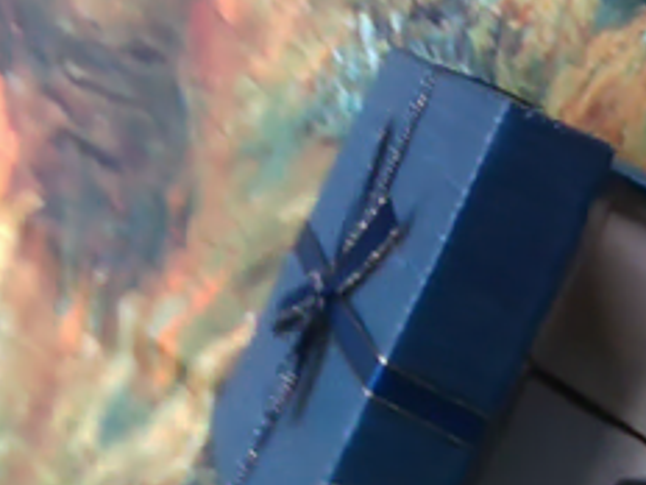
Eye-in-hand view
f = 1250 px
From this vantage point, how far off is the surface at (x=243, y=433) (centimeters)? 41.0 centimeters.
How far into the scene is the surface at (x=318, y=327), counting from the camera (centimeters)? 36.6 centimeters.
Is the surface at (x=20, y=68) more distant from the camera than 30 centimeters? Yep.
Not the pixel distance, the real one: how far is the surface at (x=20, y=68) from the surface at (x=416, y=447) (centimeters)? 33.8 centimeters.
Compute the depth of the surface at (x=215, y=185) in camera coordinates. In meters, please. 0.511 meters.
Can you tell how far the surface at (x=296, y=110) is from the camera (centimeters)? 49.1 centimeters.
